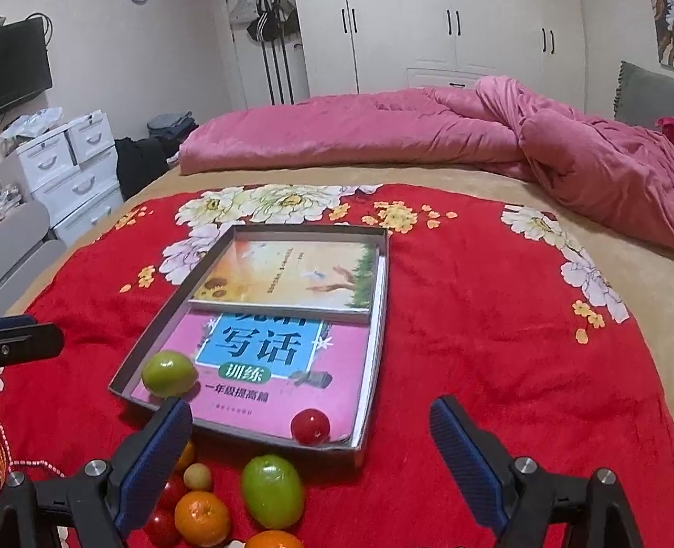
- Looking at this photo, is the spot at pixel (475, 197) or the spot at pixel (180, 68) farther from where the picture was taken? Answer in a sentence.
- I'd go with the spot at pixel (180, 68).
- Depth reading at the spot at pixel (329, 44)? Tell me briefly.
- Around 213.9 cm.
- does the spot at pixel (243, 129) sit further than 100 cm away from the lens
- nope
- Quick one: depth of the spot at pixel (410, 270)? Tell me briefly.
- Close to 38.1 cm.
- What distance is the spot at pixel (212, 134) from the camera at? Tell me briefly.
- Depth: 82.9 cm.
- Need depth of the spot at pixel (299, 312) from the camera. Tell me briefly.
- Roughly 32.7 cm from the viewpoint.
- Now find how far the spot at pixel (212, 134) is from the spot at pixel (299, 312). Tell me briefly.
- Looks like 74.6 cm.
- Distance, the spot at pixel (243, 129) to the spot at pixel (410, 270)? Answer in a sentence.
- They're about 69.5 cm apart.
